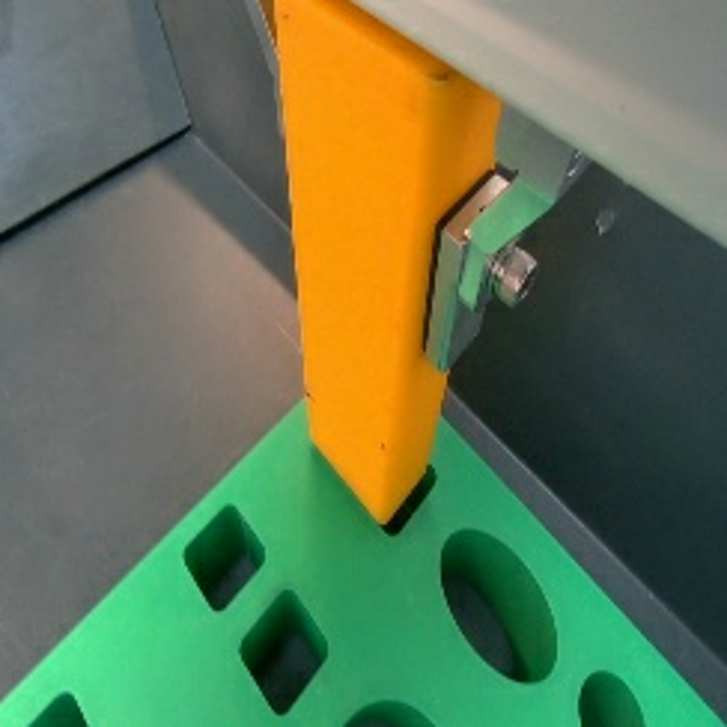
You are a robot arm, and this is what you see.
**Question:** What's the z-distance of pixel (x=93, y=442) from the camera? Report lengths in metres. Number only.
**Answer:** 0.266

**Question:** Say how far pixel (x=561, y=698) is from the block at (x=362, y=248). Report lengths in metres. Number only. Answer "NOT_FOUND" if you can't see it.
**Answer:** 0.156

